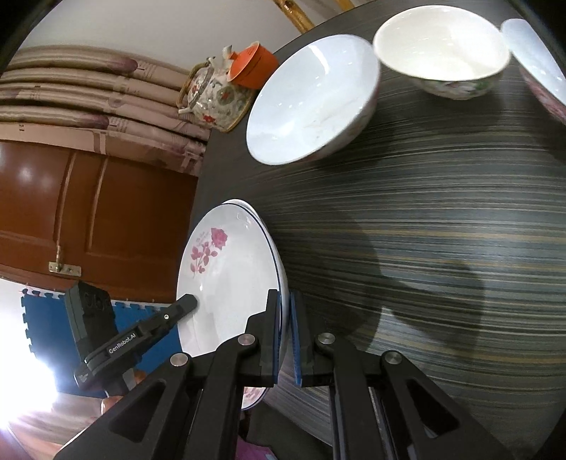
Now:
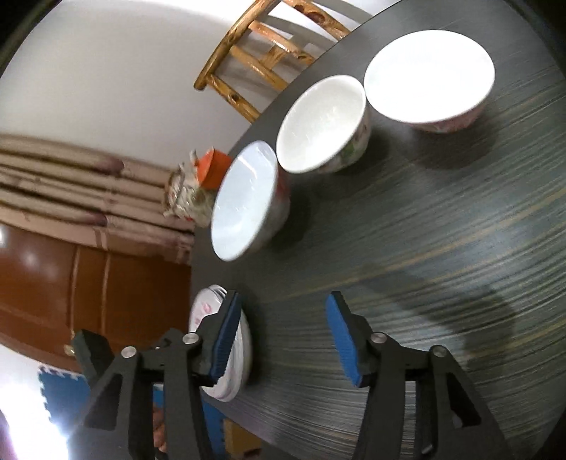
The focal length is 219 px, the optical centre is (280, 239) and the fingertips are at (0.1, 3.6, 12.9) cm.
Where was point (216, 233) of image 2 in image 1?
[253, 131]
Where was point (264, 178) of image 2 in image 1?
[338, 76]
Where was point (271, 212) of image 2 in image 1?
[364, 113]
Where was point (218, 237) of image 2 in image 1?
[256, 137]
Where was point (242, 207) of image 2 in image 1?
[297, 106]
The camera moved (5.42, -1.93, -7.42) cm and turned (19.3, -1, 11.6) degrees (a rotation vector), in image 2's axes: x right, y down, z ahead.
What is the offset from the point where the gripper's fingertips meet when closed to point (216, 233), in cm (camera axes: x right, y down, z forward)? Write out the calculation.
Match in image 1: (253, 131)
Lens distortion: small
Corrected for the turn = (253, 131) rotated by (-19.3, 1, -11.6) degrees = (247, 218)
Parallax in x = 247 - 216 = 31 px
Pixels from centre = 247 - 280 = -33 px
Depth = (focal length × move right - pixels from centre × move ahead) / parallax = (219 × 5.42 - (-33) × (-7.42)) / 31 = (1186.98 - 244.86) / 31 = 942.12 / 31 = 30.4 cm
Right of the camera ≈ -9.2 cm
Down from the camera ≈ -0.9 cm
Offset = (right, down, depth) - fingertips = (-9.2, -0.9, 30.4) - (0.1, 3.6, 12.9) = (-9.3, -4.5, 17.5) cm
Between the fingers? no
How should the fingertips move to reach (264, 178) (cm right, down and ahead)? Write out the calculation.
Match in image 1: (338, 76)
Lens distortion: too large to triangulate
Depth ≈ 27.8 cm
Right of the camera ≈ -2.1 cm
Down from the camera ≈ -8.1 cm
Offset = (right, down, depth) - fingertips = (-2.1, -8.1, 27.8) - (0.1, 3.6, 12.9) = (-2.2, -11.7, 14.9) cm
Between the fingers? no
